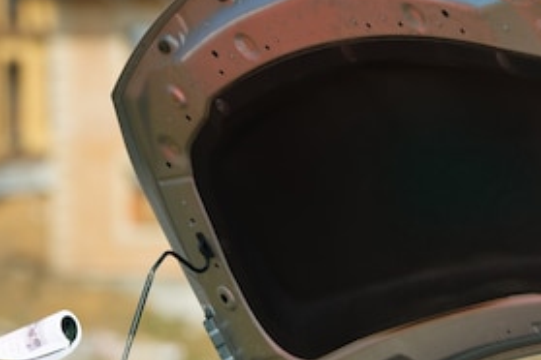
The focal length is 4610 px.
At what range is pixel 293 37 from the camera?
8855 millimetres

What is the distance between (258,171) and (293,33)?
2.45ft

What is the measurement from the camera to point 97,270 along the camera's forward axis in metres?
73.4

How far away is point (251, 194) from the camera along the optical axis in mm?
9604

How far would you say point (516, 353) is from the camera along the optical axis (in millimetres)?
9273

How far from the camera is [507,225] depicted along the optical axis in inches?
351

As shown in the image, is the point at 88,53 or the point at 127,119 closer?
the point at 127,119

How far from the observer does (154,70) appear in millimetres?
9262

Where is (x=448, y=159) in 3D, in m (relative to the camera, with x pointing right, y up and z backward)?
(0.34, 0.04, -8.90)

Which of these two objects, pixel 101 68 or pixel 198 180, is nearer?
pixel 198 180

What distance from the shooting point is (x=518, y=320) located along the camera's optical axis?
29.8 ft

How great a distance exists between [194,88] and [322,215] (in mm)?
491

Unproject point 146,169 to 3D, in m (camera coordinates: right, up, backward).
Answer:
(-0.26, 0.02, -9.57)

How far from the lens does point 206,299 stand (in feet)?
31.6

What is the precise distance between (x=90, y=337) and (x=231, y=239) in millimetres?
54701

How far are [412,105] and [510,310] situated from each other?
501mm

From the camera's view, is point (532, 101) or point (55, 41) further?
point (55, 41)

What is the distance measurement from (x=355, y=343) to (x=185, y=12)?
924 millimetres

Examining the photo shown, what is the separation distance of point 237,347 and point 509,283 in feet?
2.64

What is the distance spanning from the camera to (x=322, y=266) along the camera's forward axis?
965 cm

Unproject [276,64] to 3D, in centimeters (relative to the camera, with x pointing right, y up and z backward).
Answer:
(1, 23, -903)
